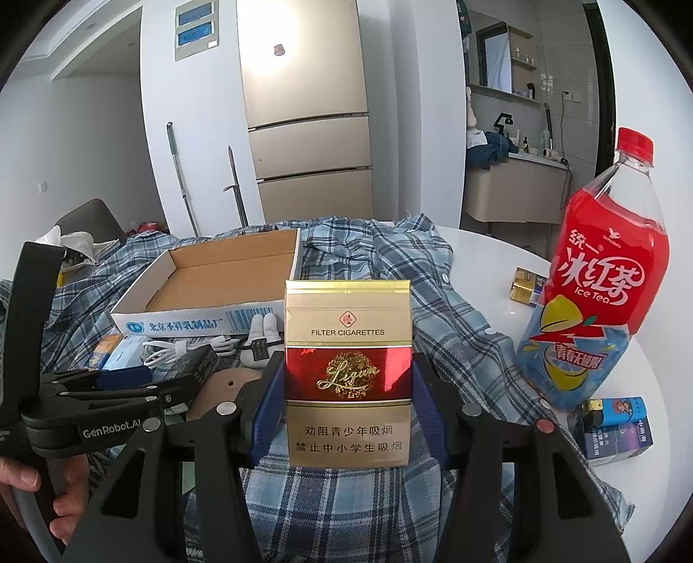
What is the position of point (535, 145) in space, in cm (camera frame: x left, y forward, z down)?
(-142.1, 139.0, -107.5)

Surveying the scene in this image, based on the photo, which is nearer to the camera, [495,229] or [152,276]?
[152,276]

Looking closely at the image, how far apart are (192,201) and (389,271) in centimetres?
182.2

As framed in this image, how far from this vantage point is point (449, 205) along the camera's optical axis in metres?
1.286

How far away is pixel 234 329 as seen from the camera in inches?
10.08

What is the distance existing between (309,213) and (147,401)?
1.176 meters

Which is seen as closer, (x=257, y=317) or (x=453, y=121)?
(x=257, y=317)

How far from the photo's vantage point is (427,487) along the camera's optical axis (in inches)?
4.63

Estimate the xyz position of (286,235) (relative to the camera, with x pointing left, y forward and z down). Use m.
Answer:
(0.090, 0.395, -0.082)

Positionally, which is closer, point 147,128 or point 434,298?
point 434,298

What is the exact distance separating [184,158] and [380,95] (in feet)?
4.403

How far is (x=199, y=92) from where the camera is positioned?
1.149 m

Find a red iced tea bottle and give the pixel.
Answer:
(594, 295)

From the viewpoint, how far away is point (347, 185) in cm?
113.1

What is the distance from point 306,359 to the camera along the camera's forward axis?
108mm

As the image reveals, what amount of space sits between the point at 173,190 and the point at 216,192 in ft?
1.165

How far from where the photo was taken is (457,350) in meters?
0.176

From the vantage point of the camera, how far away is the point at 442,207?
1297mm
